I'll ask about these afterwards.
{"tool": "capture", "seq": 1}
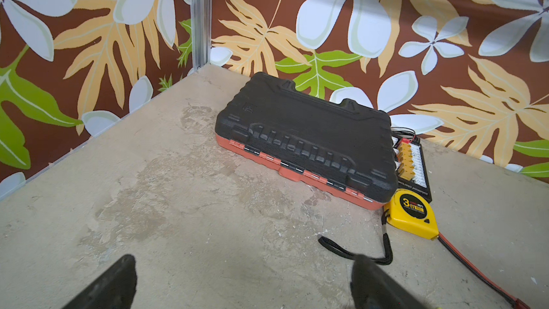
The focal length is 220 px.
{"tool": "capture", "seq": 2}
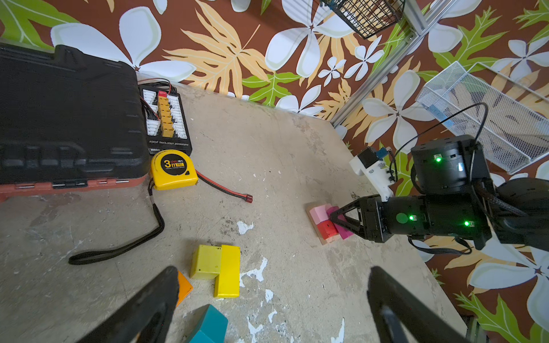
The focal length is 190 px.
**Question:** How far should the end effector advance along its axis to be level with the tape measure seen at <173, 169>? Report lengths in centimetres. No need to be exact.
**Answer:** 19 cm

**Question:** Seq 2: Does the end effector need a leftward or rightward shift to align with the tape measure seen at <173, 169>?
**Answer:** Left

